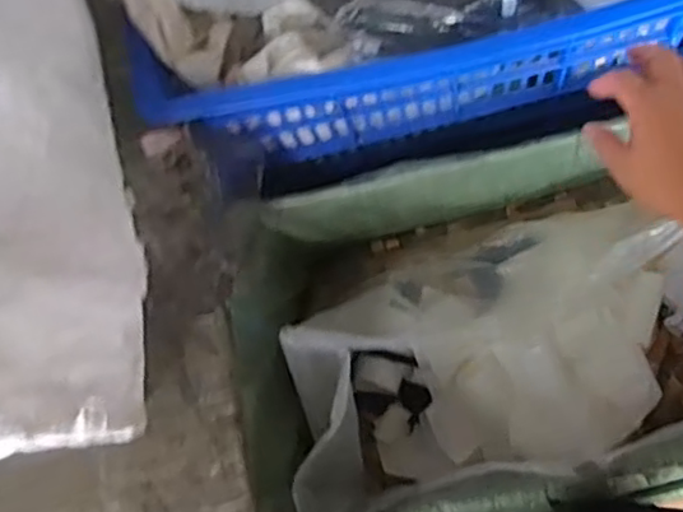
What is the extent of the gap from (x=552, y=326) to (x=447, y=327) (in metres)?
0.122

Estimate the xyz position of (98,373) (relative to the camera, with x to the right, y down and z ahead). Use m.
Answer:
(-0.151, 0.076, 0.525)

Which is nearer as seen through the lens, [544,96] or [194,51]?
[194,51]

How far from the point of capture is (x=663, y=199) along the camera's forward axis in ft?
1.539

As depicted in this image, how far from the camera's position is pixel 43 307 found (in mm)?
509

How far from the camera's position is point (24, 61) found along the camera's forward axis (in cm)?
52.3

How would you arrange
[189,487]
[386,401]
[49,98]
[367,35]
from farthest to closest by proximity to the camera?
1. [386,401]
2. [367,35]
3. [189,487]
4. [49,98]

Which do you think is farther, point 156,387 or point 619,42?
point 619,42

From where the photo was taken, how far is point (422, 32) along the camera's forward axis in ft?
2.219

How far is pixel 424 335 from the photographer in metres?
0.852

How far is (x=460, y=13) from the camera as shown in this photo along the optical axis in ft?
2.177

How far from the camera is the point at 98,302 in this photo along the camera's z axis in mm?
554

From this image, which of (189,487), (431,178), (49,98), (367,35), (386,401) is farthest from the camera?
(386,401)

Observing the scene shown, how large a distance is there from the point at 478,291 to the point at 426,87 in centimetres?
27.3

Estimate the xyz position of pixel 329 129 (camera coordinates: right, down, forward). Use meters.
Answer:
(-0.007, -0.132, 0.787)

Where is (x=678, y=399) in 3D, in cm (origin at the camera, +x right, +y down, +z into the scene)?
(37.5, 16.0, 77.5)

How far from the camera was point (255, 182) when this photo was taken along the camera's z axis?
741 millimetres

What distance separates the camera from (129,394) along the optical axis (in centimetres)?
55.5

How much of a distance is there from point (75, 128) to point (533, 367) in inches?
19.76

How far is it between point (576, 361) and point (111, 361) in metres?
0.482

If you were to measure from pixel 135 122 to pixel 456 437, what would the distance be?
45.5 cm

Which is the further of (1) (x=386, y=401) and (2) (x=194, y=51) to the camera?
(1) (x=386, y=401)

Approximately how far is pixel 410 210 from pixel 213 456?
0.337 m
